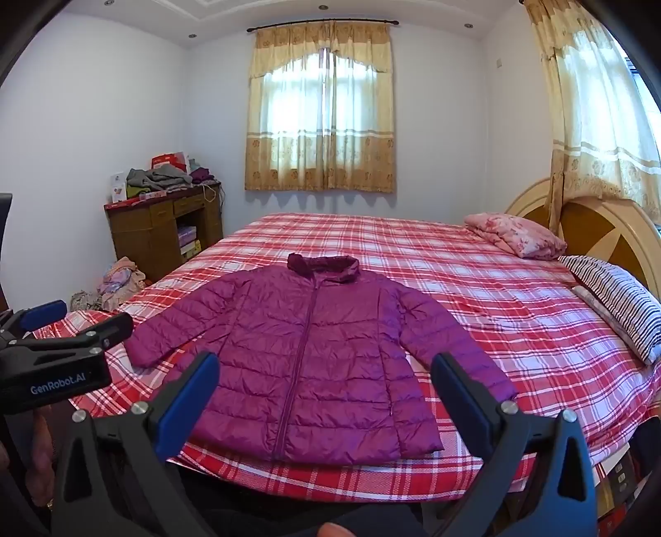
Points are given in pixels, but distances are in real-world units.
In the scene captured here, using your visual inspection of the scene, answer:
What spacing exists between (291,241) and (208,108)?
2.254 meters

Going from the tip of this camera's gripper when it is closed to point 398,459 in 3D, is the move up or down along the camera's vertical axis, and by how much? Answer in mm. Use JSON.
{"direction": "down", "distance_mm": 169}

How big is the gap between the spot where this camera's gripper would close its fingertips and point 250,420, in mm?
220

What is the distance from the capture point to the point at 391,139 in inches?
75.05

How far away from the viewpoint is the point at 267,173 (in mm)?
2264

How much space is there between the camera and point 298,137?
2081mm

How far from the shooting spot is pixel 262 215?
248.6 cm

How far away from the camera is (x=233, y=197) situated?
2442mm

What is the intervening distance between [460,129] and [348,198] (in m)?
1.279

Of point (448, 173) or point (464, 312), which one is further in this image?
point (448, 173)

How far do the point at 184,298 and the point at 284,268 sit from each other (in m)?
0.301

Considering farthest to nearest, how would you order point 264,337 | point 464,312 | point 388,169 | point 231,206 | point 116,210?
point 231,206 → point 388,169 → point 116,210 → point 464,312 → point 264,337

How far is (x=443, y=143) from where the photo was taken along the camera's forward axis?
1.811 m

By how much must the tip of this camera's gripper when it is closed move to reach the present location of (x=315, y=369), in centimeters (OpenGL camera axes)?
(-1.2, -9.4, -22.9)

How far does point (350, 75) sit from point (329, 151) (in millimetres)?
812

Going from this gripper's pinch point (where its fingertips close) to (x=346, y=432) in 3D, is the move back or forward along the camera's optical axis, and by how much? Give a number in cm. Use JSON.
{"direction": "forward", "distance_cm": 13.4}

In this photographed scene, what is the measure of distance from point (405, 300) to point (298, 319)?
0.239m

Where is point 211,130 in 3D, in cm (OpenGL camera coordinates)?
(-118.0, 161.1, -214.9)

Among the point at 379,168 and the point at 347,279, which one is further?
the point at 379,168

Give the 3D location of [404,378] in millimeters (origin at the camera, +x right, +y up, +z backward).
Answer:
(123, -144, -345)

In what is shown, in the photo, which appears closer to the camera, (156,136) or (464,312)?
(464,312)

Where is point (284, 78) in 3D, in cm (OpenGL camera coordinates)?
(-37.3, 198.5, -185.4)

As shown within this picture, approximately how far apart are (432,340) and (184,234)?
7.081 ft

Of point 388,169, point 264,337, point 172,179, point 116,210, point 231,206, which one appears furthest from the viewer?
point 231,206

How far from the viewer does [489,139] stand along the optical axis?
1648 mm

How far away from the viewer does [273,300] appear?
52.9 cm

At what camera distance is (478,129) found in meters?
1.664
